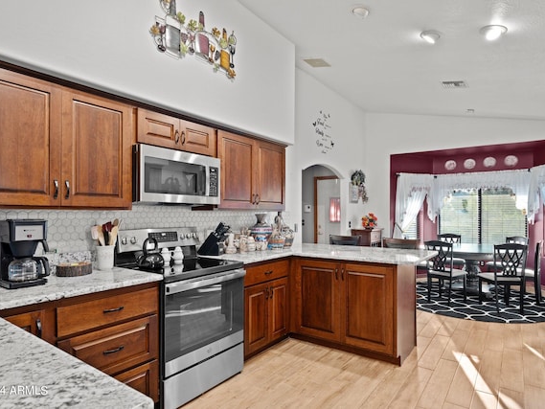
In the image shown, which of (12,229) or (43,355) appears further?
(12,229)

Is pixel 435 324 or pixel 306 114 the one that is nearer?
pixel 435 324

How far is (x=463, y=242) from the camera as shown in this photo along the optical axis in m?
7.34

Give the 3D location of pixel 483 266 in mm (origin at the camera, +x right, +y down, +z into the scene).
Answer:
(3922, 1158, 7090)

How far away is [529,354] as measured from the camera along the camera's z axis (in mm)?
3378

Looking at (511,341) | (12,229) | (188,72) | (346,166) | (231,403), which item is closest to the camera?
(12,229)

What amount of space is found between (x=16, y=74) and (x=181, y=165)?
1185mm

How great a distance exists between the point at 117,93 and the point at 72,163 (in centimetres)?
57

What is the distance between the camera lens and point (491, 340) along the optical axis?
376 cm

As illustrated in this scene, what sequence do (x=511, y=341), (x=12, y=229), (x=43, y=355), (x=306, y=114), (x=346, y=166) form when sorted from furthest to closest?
(x=346, y=166) > (x=306, y=114) > (x=511, y=341) > (x=12, y=229) > (x=43, y=355)

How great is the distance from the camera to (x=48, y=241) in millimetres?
2540

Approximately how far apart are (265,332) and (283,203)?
1.42 metres

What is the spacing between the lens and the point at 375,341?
3.23m

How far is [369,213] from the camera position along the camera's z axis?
24.2ft

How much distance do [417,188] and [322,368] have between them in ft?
17.4

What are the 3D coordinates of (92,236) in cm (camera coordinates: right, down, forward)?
(-123, 22, 269)

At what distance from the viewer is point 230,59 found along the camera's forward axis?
3521mm

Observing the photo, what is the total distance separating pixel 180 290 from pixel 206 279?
0.24m

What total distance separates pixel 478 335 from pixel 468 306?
1.26m

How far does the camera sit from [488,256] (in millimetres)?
5173

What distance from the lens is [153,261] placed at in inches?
109

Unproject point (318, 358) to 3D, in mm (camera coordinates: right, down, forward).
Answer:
(394, 1318, 3305)

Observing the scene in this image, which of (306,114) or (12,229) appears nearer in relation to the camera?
(12,229)
